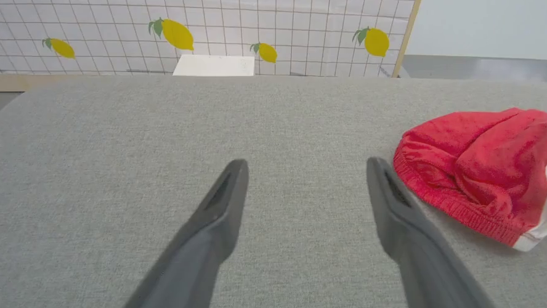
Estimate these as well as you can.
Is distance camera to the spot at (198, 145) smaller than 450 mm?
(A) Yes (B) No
A
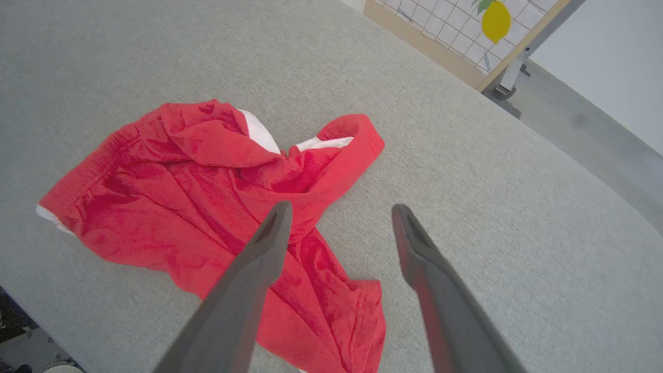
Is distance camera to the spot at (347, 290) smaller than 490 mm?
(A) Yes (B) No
A
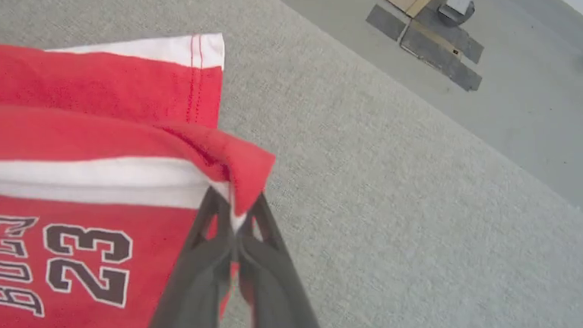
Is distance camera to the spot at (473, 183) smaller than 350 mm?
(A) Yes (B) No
A
